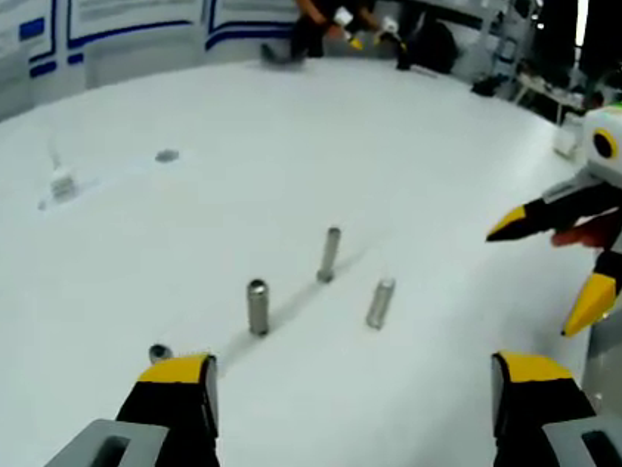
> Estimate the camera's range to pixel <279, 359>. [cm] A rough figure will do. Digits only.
23
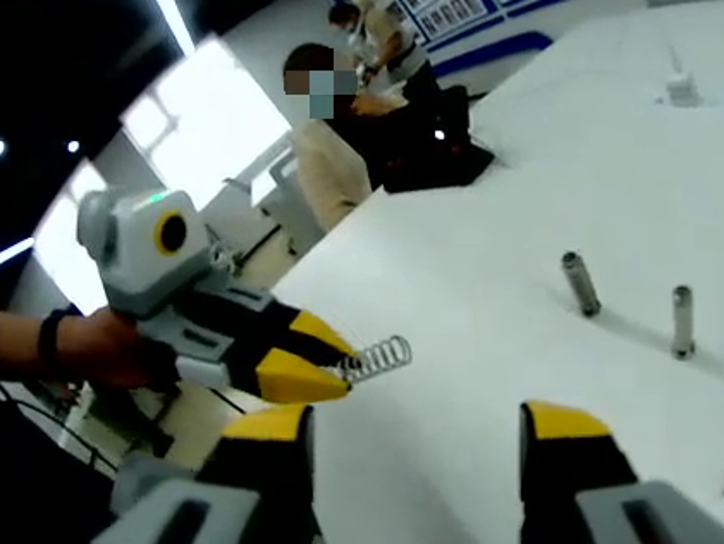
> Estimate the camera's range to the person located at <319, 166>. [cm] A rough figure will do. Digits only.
97
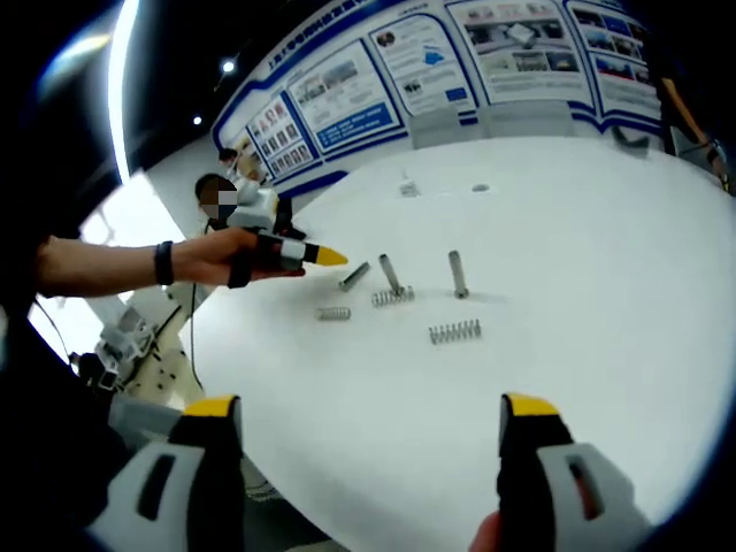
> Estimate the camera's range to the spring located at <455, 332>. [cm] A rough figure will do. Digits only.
22
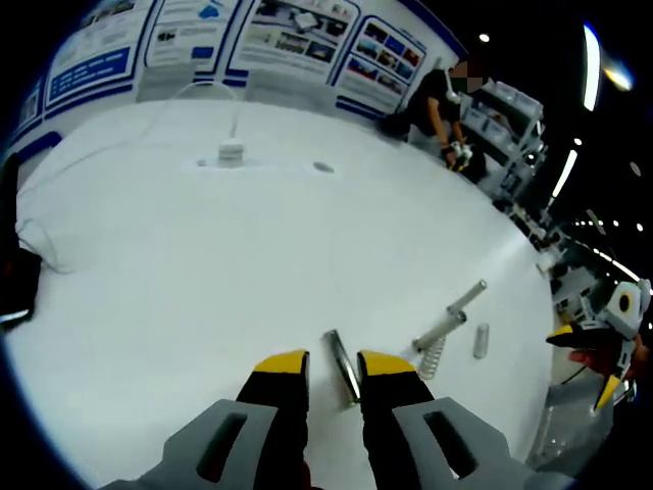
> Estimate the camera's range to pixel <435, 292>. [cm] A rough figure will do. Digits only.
24
